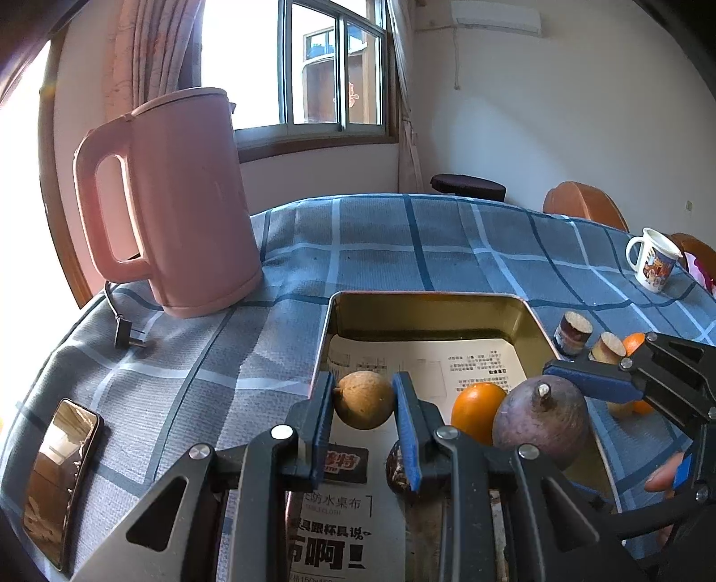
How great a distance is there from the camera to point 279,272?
318 mm

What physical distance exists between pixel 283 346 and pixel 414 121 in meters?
2.702

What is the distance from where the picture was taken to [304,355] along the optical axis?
8.29 inches

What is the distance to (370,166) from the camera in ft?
6.071

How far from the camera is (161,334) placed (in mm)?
228

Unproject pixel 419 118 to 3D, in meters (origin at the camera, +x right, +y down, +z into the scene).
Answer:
(0.558, -1.792, 2.107)

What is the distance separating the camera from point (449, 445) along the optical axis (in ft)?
0.235

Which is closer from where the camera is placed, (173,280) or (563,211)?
(173,280)

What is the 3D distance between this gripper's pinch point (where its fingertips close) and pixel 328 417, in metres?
0.038

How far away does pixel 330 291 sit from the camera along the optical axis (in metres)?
0.276

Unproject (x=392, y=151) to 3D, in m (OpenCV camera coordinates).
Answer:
(0.276, -1.344, 2.073)

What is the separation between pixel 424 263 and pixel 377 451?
0.234 m

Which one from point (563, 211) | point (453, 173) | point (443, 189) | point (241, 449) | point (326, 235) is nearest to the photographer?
point (241, 449)

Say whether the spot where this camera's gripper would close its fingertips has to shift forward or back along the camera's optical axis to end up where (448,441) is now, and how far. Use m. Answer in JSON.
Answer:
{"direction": "back", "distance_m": 0.057}

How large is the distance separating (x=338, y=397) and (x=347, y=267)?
0.743ft

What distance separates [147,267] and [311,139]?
135.1 cm

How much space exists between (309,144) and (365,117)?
91.0 centimetres

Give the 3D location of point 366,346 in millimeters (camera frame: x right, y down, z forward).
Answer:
(5, 30, 214)

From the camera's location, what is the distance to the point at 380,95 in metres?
1.772

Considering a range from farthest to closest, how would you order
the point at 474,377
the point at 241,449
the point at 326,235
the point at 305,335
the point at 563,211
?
the point at 563,211
the point at 326,235
the point at 305,335
the point at 474,377
the point at 241,449

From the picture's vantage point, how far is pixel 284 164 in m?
1.166

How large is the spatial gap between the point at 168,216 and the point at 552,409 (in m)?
0.307

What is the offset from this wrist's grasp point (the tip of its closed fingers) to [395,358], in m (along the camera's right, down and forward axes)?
(0.027, 0.003, 0.075)

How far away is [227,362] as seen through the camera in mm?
199

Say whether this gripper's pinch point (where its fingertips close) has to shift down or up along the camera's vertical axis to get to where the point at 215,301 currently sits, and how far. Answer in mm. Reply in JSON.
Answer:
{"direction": "up", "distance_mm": 42}

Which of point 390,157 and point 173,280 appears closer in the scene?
point 173,280

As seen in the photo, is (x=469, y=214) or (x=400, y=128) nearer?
(x=469, y=214)
